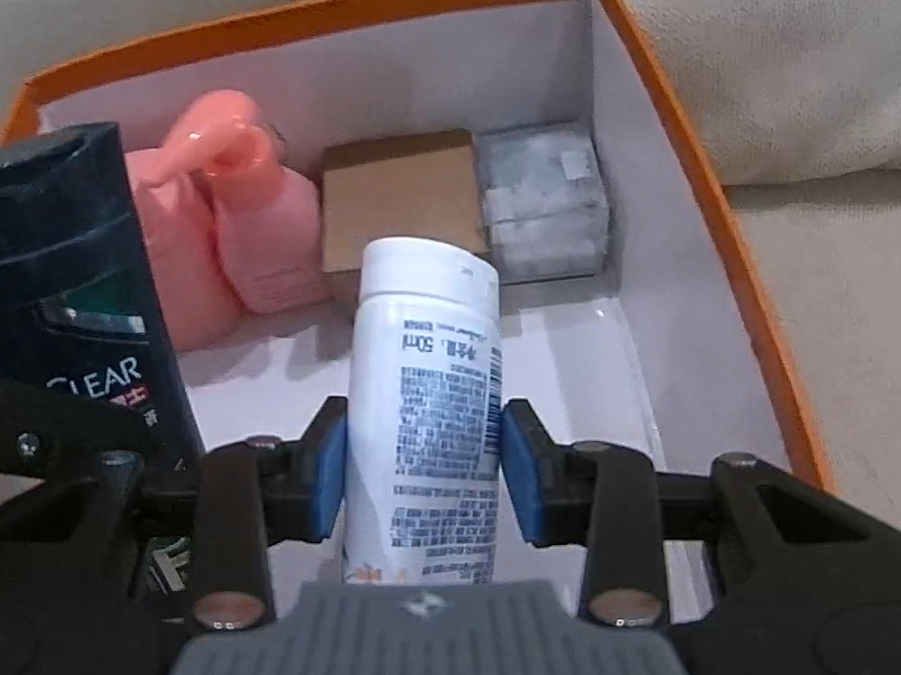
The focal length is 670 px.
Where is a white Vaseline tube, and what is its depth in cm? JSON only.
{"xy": [422, 494], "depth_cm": 12.0}
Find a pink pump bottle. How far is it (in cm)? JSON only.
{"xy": [267, 205], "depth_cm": 22.8}
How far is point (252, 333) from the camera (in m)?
0.26
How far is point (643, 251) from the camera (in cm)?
22.1
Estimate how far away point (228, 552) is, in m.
0.07
